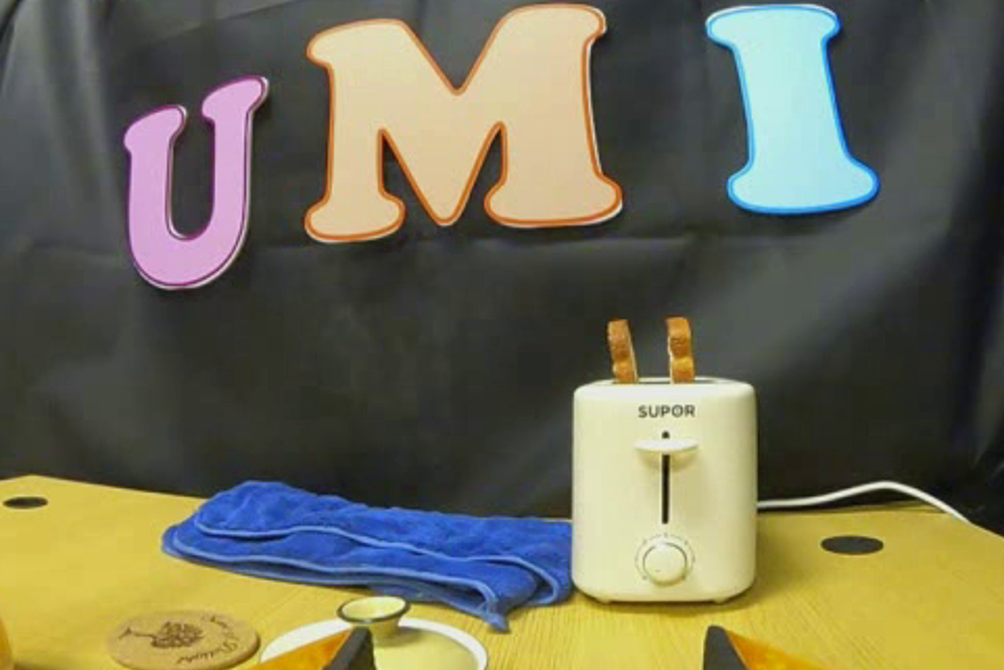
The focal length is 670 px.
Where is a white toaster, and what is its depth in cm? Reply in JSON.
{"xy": [658, 433], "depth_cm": 44.7}
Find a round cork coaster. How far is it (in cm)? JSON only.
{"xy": [165, 641], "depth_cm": 33.5}
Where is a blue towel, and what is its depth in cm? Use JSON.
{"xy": [276, 531], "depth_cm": 53.3}
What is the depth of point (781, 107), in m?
0.795
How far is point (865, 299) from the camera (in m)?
0.746
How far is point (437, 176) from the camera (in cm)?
84.6
